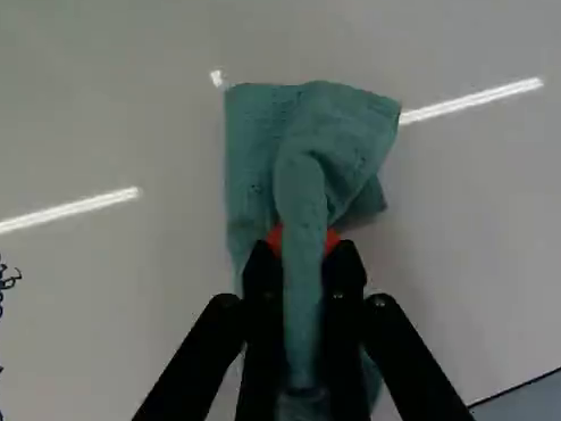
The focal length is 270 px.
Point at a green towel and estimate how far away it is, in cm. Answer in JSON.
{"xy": [307, 147], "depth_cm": 14.2}
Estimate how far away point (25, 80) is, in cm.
26.0
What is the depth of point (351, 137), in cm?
15.2
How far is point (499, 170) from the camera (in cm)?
22.2
